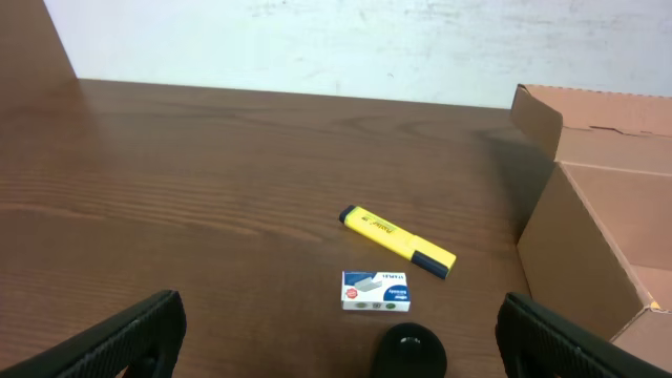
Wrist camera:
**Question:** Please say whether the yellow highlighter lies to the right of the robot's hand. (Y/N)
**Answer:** Y.

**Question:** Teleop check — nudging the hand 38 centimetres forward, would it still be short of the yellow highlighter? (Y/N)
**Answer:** N.

